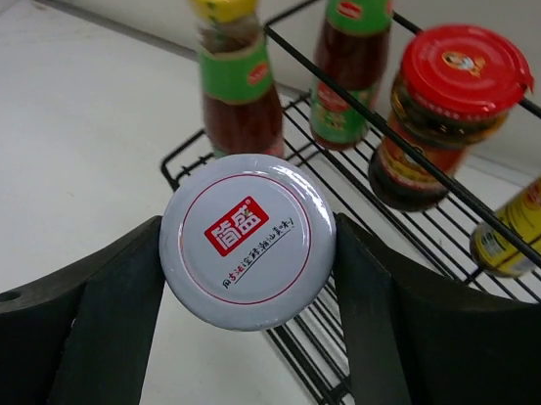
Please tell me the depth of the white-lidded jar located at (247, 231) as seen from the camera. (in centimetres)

~13.2 centimetres

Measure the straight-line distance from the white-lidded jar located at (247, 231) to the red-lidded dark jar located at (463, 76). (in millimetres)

~147 millimetres

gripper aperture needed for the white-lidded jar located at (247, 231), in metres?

~0.059 metres

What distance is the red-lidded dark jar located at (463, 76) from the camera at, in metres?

~0.200 metres

